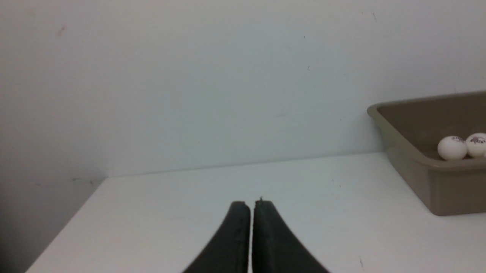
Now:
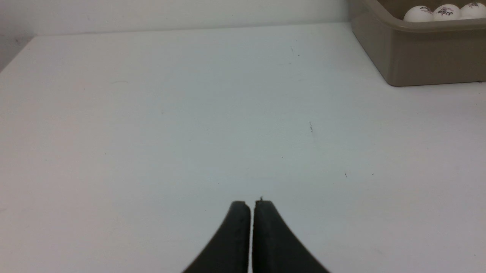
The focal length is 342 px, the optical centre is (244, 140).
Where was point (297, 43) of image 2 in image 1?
[337, 174]
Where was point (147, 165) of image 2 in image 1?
out of view
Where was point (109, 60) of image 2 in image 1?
[170, 198]
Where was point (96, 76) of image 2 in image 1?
[158, 215]
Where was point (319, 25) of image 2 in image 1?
[356, 156]
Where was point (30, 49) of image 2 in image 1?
[103, 190]
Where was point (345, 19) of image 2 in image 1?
[381, 149]
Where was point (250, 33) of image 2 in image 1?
[292, 166]
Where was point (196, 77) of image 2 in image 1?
hidden
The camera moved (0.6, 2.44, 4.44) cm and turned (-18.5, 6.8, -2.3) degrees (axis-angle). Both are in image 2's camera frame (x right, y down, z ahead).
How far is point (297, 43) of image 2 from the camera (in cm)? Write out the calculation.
In image 1: (337, 174)
Lens distortion: small
Corrected for the turn = (337, 174) rotated by (18.5, -6.8, 2.3) degrees = (296, 66)
Parallax in y = 66 - 43 = 23 px
Pixels from centre = 66 - 140 = -74 px
Depth = (focal length * move down - pixels from centre * move ahead) / parallax = (342 * 2.44 - (-74) * 4.44) / 23 = (834.48 - (-328.56)) / 23 = 1163.04 / 23 = 50.6 cm
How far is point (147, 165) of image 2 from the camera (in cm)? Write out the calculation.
In image 1: out of view, so can't triangulate
Estimated depth: about 32.9 cm
